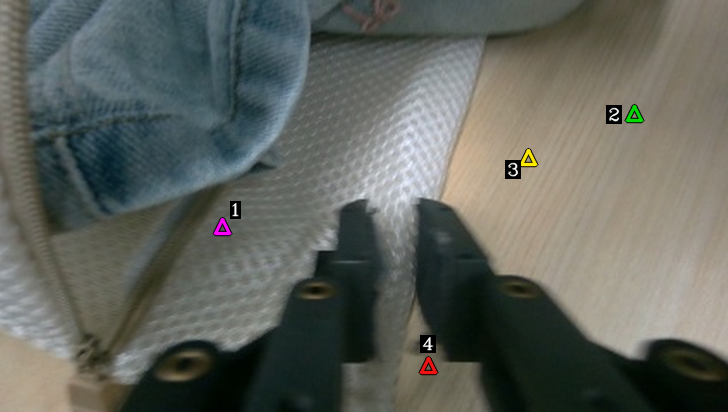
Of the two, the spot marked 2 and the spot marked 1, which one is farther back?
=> spot marked 2
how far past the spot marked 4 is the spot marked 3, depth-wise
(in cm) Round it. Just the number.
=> 4
